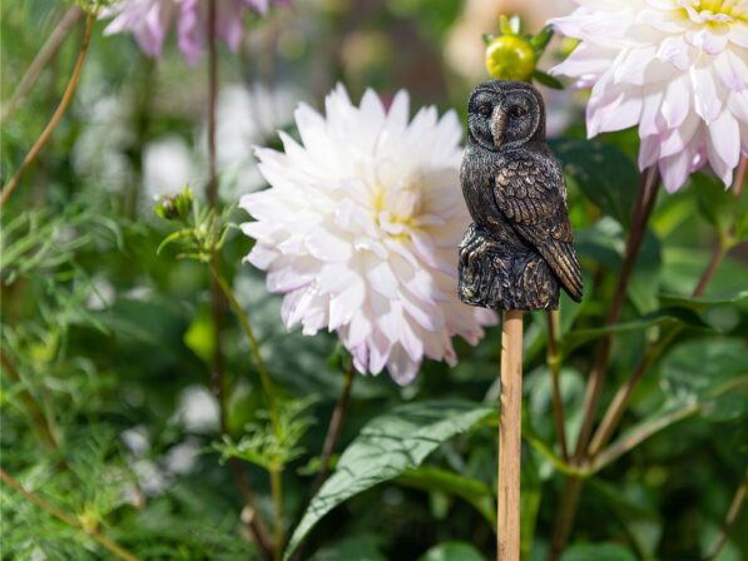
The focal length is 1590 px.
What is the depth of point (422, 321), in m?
0.615
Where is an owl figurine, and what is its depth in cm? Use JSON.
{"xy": [514, 204], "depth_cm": 57.5}
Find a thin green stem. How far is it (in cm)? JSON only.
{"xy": [267, 393], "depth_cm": 67.5}
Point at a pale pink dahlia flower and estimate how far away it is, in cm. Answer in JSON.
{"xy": [368, 231], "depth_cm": 61.7}
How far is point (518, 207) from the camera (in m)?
0.576
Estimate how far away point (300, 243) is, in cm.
61.1
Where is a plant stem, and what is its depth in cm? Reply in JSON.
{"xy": [618, 299], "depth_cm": 67.8}
